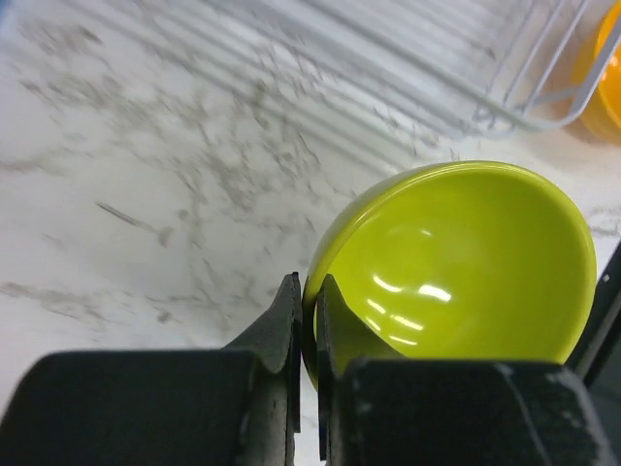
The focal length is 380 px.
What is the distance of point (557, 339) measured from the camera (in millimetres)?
150

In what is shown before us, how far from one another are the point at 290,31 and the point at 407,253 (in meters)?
0.208

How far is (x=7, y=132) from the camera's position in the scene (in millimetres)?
285

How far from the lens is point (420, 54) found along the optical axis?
288 mm

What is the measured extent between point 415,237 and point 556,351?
71 millimetres

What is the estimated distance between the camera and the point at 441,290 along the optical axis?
0.176 meters

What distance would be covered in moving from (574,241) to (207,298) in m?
0.237

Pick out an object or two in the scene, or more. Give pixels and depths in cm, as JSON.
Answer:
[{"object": "lime green bowl", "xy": [456, 262], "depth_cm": 17.2}]

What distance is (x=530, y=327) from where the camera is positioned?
0.524ft

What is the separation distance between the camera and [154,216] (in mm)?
287

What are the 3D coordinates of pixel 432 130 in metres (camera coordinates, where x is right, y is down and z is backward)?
(0.089, -0.079, -0.289)

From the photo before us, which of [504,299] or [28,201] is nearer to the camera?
[504,299]

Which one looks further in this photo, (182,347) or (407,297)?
(182,347)

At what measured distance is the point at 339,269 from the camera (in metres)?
0.161

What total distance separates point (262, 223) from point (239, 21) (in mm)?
154

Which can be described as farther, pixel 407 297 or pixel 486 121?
pixel 486 121

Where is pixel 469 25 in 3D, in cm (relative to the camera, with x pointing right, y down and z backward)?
(11.7, -16.0, -28.8)

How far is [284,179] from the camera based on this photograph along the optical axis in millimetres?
288
